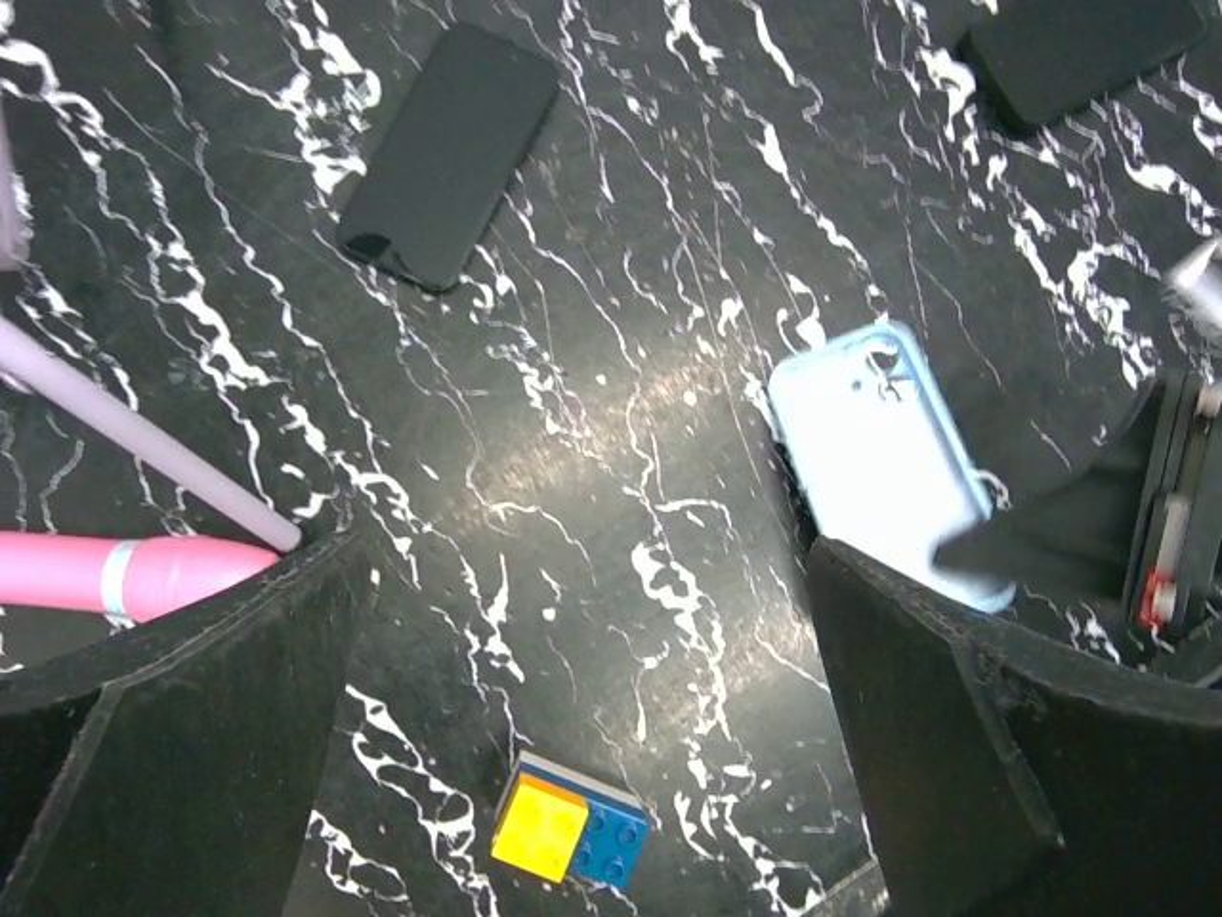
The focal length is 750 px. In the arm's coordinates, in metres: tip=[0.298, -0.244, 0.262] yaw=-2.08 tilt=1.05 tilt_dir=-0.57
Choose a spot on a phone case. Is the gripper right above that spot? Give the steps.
Phone case: pixel (888, 482)
Spot straight below the gripper: (539, 581)
Error right in the image ≈ 0.177 m
Error up in the image ≈ 0.051 m
Image right, in the arm's axes = (cos(yaw), sin(yaw)) = (cos(-2.08), sin(-2.08)) = (-0.487, -0.873)
Image up, in the arm's axes = (-sin(yaw), cos(yaw)) = (0.873, -0.487)
Move = error right × image right + error up × image up = 0.177 × (-0.487, -0.873) + 0.051 × (0.873, -0.487) = (-0.042, -0.179) m
Target = tip + move = (0.298, -0.244) + (-0.042, -0.179) = (0.256, -0.423) m
Distance to move = √((-0.042)² + (-0.179)²) = 0.184 m
Lined up (within 0.02 m)? 0.184 ≥ 0.02, so no
